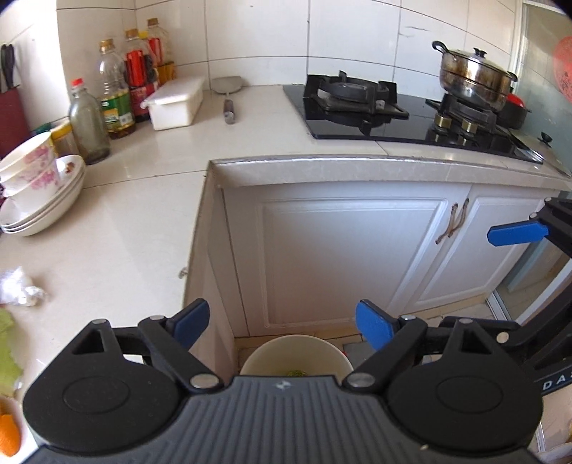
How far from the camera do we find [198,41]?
0.637 metres

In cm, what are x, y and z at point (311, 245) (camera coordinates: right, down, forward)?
(6.7, 1.1, 62.0)

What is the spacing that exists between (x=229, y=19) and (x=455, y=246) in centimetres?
100.2

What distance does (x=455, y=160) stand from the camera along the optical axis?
435 millimetres

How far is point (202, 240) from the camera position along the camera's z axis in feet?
0.969

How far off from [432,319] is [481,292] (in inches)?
11.72

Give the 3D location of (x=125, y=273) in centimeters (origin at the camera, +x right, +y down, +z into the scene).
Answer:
(-15.6, 3.3, 23.0)

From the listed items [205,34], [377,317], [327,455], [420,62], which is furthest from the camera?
[420,62]

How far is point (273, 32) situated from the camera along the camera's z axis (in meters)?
0.652

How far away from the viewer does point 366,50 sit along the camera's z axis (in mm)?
708

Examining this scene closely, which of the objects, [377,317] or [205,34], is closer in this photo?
[377,317]

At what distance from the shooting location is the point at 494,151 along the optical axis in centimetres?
48.7

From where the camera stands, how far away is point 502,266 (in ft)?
2.892

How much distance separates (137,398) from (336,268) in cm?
66.4

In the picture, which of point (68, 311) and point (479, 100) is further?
point (479, 100)

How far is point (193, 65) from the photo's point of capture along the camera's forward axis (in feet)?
2.275

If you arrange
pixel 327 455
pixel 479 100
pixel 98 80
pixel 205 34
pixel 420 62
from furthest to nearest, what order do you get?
pixel 420 62
pixel 205 34
pixel 479 100
pixel 98 80
pixel 327 455

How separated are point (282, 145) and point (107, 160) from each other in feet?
1.092

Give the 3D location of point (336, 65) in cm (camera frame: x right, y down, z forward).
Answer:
(18.3, -59.2, 74.8)

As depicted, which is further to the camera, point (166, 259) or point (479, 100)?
point (479, 100)

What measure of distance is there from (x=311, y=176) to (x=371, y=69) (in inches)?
25.53

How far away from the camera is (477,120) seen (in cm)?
59.0

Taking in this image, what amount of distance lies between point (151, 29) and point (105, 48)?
275 mm
